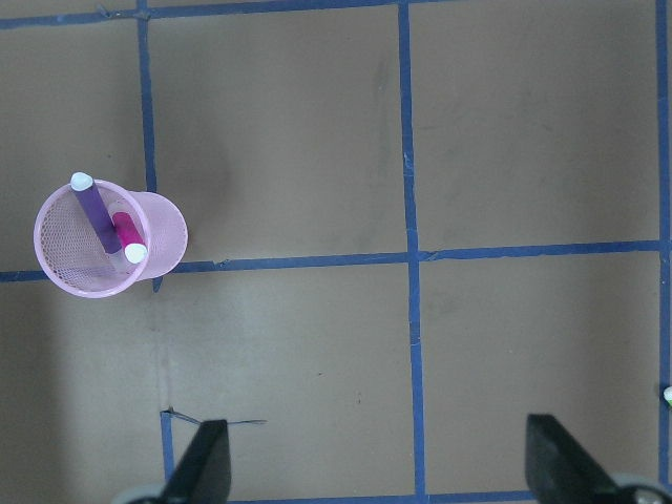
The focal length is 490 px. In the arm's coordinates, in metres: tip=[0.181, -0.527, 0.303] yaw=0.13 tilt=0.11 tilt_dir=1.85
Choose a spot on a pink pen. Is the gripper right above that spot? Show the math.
Pink pen: at (133, 246)
Spot straight below the gripper: (357, 312)
Gap right in the image ≈ -0.164 m
Gap up in the image ≈ 0.066 m
Image right, in the arm's axes = (cos(yaw), sin(yaw)) = (cos(0.13), sin(0.13)) = (0.992, 0.130)
Image up, in the arm's axes = (-sin(yaw), cos(yaw)) = (-0.130, 0.992)
Move = gap right * image right + gap up * image up = -0.164 * (0.992, 0.130) + 0.066 * (-0.130, 0.992) = (-0.171, 0.044) m
New position = tip + move = (0.181, -0.527) + (-0.171, 0.044) = (0.010, -0.483) m
Distance to move = sqrt((-0.171)^2 + 0.044^2) = 0.177 m
Lined up (within 0.02 m)? 0.177 >= 0.02, so no
